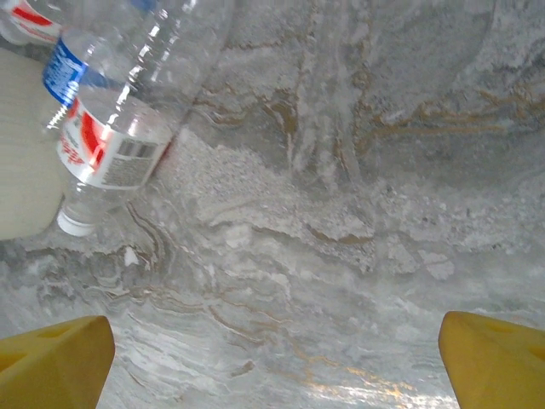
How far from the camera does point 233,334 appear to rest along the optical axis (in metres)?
0.232

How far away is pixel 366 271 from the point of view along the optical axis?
6.95 inches

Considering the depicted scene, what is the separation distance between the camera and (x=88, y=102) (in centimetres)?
22.1

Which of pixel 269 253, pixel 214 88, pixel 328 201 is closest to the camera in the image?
pixel 328 201

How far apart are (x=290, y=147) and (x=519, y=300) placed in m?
0.136

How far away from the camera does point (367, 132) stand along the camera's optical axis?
6.89 inches

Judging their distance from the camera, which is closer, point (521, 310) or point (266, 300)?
point (521, 310)

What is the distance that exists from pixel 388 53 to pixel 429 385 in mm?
166

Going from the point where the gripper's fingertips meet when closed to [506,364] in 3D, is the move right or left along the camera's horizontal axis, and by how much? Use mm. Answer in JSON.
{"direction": "right", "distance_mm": 48}

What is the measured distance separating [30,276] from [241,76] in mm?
414

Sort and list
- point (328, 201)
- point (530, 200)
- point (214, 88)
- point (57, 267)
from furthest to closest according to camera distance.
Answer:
1. point (57, 267)
2. point (214, 88)
3. point (328, 201)
4. point (530, 200)

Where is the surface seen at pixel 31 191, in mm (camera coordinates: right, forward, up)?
(-233, 318, 13)

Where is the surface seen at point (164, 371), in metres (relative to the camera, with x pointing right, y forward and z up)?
(-0.092, 0.278, -0.140)

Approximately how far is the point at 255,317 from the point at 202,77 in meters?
0.173

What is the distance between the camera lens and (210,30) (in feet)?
0.783

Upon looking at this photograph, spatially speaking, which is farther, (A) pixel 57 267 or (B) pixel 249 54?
(A) pixel 57 267

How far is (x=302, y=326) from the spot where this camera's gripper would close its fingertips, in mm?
114

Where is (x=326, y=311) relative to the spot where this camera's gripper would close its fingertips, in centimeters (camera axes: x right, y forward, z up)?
(2.9, 9.7, -2.6)

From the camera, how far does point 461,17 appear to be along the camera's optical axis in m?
0.149

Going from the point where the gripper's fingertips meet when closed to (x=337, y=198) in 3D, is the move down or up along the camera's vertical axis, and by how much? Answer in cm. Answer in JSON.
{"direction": "up", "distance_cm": 3.9}

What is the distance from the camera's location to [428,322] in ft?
0.522

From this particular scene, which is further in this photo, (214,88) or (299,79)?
(214,88)

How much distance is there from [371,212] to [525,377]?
4.51 inches

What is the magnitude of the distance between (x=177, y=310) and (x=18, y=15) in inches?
12.06

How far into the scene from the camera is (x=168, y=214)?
0.271 m

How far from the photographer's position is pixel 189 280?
0.845ft

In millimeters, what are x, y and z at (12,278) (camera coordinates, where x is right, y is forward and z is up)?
(-378, 476, -106)
